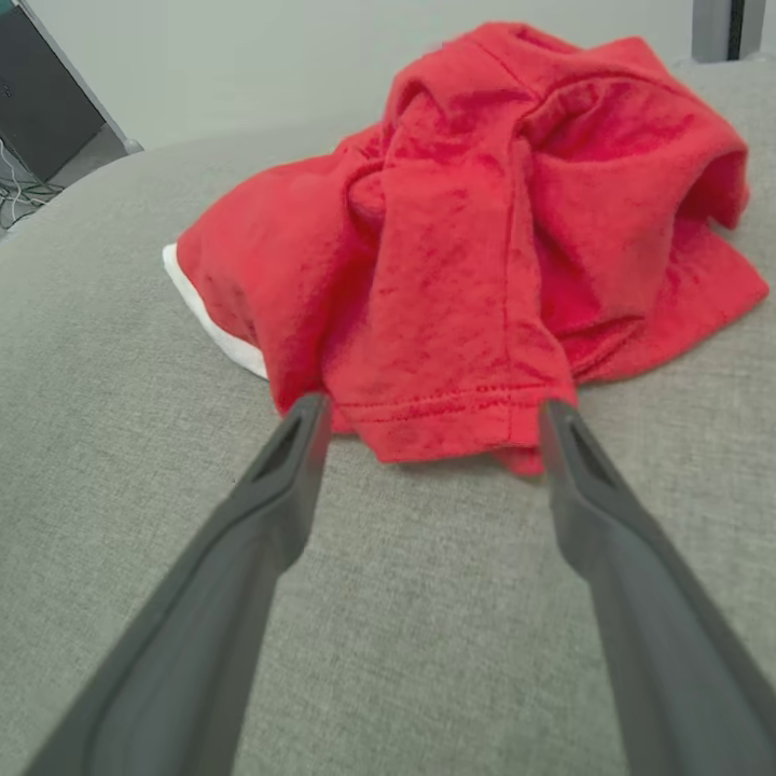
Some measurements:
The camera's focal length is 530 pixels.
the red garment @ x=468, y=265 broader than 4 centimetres Yes
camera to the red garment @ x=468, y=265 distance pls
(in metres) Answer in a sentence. The camera sees the red garment @ x=468, y=265 at a depth of 0.14 metres.
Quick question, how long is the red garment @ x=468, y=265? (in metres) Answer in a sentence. The physical length of the red garment @ x=468, y=265 comes to roughly 0.16 metres.
